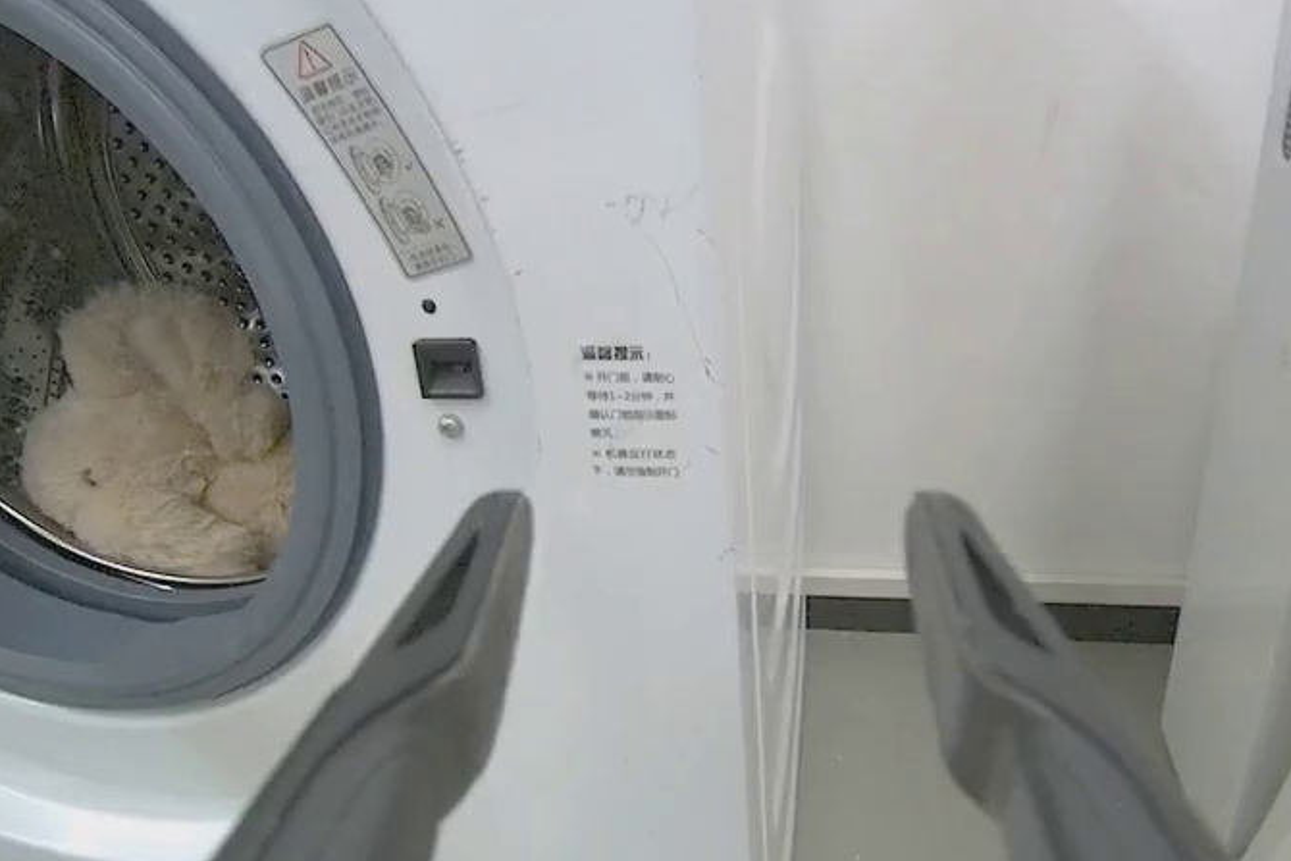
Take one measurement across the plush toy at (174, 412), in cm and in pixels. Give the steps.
Actual size ≈ 16.1 cm
Endpoints: (133, 565), (206, 297)
Apparent size = √((206 − 133)² + (565 − 297)²) = 278 px
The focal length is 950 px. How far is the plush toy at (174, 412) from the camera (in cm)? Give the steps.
Distance from the camera = focal length × actual size ÷ apparent size = 950 × 16.1 ÷ 278 = 55.0 cm
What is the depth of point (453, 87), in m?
0.266
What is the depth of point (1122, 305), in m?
0.767
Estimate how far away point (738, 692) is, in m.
0.349
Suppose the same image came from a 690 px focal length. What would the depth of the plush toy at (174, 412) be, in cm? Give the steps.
Distance from the camera = focal length × actual size ÷ apparent size = 690 × 16.1 ÷ 278 = 40.0 cm
